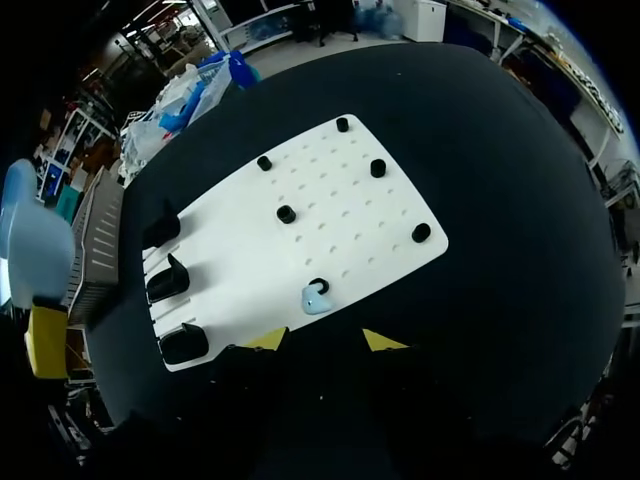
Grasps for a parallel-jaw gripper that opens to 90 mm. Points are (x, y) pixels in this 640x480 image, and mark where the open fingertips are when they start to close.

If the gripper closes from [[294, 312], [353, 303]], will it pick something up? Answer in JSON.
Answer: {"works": true}

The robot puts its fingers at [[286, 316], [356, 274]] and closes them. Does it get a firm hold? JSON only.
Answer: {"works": true}

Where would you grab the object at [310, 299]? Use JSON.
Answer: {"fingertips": [[295, 304], [346, 286]]}

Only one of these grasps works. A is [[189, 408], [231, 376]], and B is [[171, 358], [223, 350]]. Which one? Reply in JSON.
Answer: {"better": "B", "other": "misses"}

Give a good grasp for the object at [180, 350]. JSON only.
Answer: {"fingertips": [[181, 319], [200, 370]]}

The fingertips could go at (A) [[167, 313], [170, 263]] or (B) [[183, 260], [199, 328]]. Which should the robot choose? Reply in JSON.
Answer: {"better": "A", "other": "blocked"}

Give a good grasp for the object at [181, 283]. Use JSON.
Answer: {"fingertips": [[172, 252], [185, 315]]}

